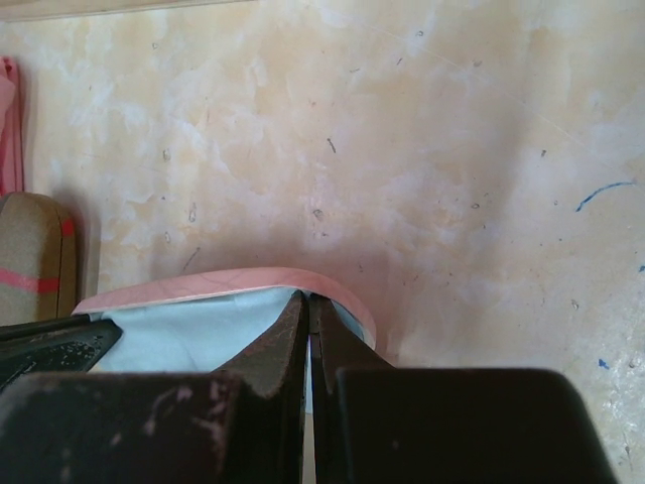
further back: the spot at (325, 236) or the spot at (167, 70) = the spot at (167, 70)
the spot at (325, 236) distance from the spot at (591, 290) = 10.5 cm
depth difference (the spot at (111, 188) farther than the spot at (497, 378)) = 21.6 cm
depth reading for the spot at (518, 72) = 13.9 cm
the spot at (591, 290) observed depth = 13.5 cm
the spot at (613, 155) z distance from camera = 12.9 cm
